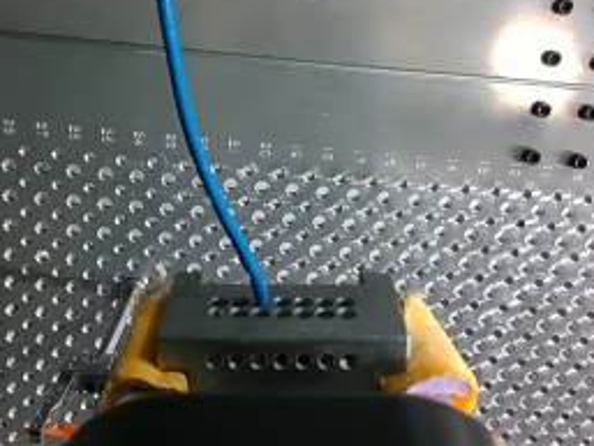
- What's the camera's distance to the spot at 327,179 in centimeters? No need to be exact. Don't use digits.
- forty-five centimetres
- What's the length of the vector from the spot at 199,125 to the spot at 223,49 in centimeters? No need to be exact. Don't use digits.
- five centimetres
- How far does the spot at 484,28 lie from the point of view of this shot in centimeters? No need to be exact. Don't use digits.
- forty-two centimetres
- From this vantage point, how far off is the spot at 470,213 in centimeters? No need to be exact. Don't use digits.
- forty-six centimetres
- Q: distance between the spot at 382,167 and the spot at 470,213 in centimeters? No need to be exact. Don't use digits.
- seven centimetres
- How far away from the viewer does the spot at 382,167 sit in centimeters? No need to be exact. Don't use digits.
- forty-five centimetres
